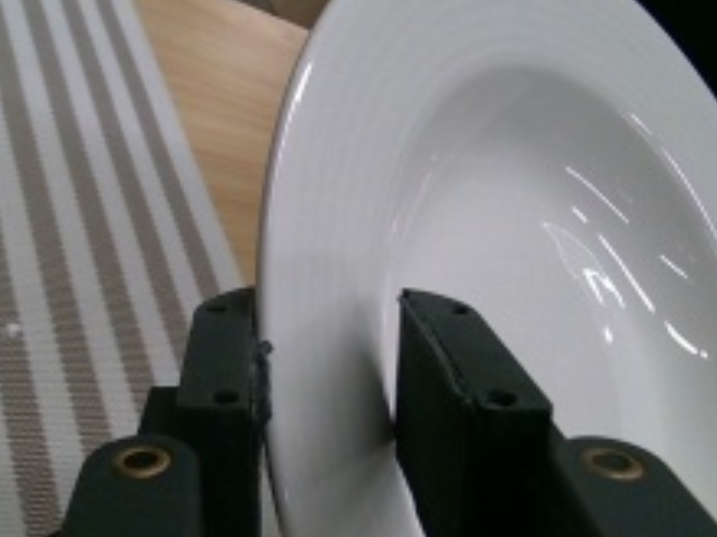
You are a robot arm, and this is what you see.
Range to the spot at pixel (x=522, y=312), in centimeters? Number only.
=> 18.5
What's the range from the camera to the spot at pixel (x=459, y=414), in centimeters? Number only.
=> 7.8
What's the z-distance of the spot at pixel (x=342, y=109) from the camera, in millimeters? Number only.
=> 112
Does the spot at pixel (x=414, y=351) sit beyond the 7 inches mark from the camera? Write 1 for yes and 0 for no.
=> 0
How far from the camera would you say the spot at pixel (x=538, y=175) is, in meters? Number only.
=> 0.195
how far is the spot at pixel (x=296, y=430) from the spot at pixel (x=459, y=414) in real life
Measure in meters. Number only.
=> 0.022
